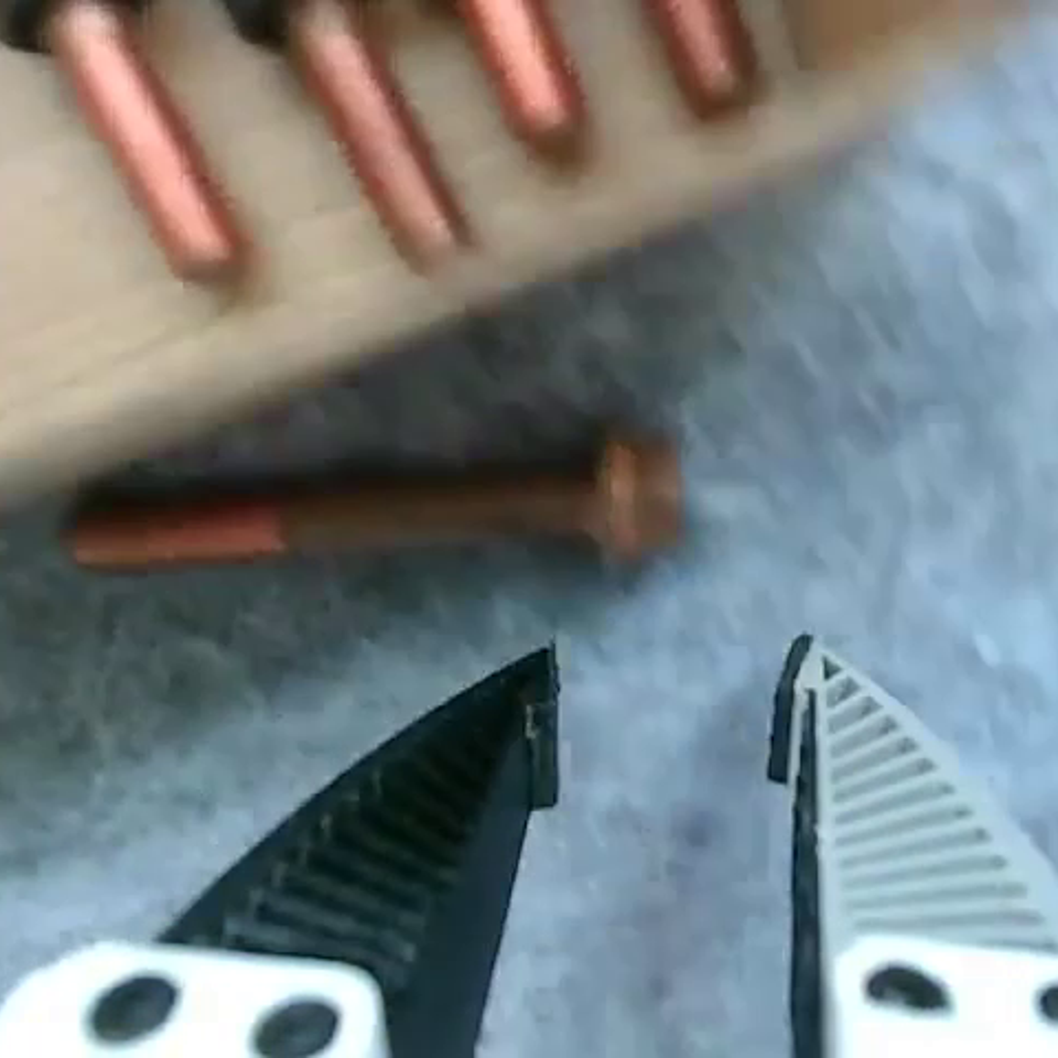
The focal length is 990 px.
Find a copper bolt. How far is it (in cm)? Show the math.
Location: (618, 505)
Endpoints: (88, 510), (679, 498)
Apparent span = √((679 − 88)² + (510 − 498)²) = 591 px
Real span ≈ 7.2 cm
Depth = focal length × real span / apparent span = 990 × 7.2 / 591 = 12.1 cm
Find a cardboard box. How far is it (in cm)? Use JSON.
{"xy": [60, 353], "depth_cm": 12.0}
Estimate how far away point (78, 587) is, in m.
0.12
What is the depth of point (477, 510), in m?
0.12
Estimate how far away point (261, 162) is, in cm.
11.7
